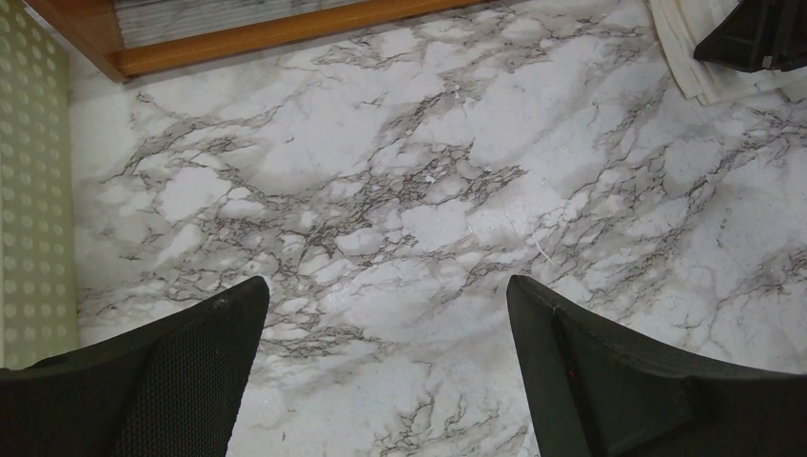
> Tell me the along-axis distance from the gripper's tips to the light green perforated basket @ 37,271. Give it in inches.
Close to 3.0 in.
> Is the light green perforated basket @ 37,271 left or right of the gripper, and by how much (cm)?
24.1 cm to the left, approximately.
